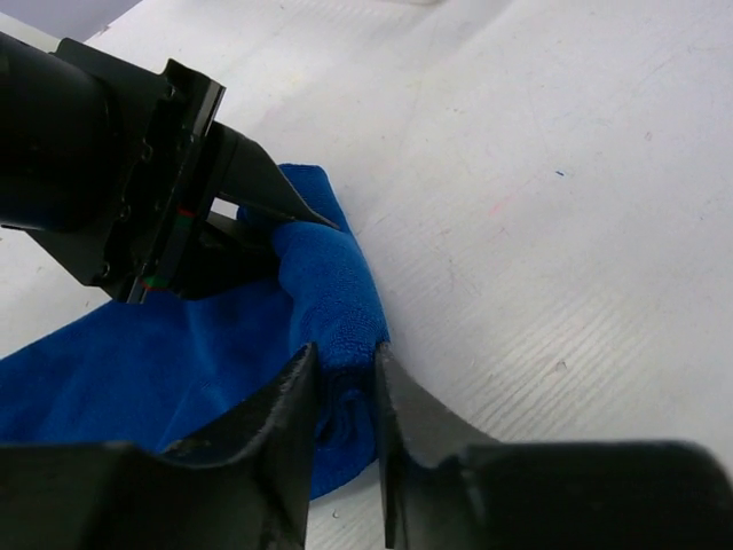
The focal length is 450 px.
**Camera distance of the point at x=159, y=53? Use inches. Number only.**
17.0

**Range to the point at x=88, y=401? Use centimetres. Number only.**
22.1

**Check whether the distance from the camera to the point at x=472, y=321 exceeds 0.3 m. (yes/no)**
No.

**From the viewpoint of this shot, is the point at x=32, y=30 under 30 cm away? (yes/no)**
No.

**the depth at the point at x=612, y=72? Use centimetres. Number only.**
23.6

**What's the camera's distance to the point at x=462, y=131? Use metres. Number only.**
0.249

